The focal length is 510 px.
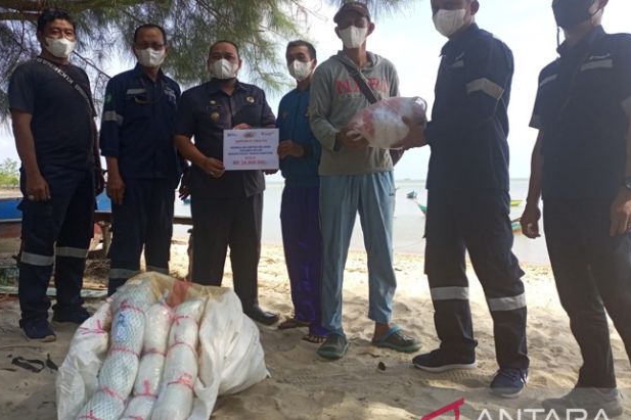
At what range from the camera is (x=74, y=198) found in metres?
2.97

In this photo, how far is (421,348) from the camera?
3.00 m

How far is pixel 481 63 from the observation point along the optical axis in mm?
2361

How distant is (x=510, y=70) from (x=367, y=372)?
1.60 meters

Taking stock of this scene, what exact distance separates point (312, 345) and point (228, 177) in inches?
43.8

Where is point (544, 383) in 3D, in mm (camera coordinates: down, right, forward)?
(823, 1082, 2483)

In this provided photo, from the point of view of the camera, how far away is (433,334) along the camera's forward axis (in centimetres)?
337

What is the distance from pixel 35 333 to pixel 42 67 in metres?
1.47

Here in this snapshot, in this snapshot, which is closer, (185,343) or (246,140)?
(185,343)

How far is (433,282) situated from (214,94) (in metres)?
1.69

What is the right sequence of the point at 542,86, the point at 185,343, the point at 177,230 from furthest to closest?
the point at 177,230, the point at 542,86, the point at 185,343

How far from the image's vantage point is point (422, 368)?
2.57 metres

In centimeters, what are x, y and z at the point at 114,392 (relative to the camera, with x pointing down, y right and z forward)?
(63, -70, 176)

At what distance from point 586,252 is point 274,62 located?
409 cm

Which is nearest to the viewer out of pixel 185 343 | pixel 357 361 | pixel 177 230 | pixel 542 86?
pixel 185 343

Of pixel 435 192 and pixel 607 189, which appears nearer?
pixel 607 189

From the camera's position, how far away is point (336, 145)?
2736 millimetres

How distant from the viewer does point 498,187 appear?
93.0 inches

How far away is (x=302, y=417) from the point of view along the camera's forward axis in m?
1.97

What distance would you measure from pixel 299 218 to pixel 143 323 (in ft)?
4.45

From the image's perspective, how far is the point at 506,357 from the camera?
2400mm

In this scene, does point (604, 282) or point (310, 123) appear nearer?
point (604, 282)

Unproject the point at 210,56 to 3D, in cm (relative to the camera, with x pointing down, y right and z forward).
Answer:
(-94, -65, 313)
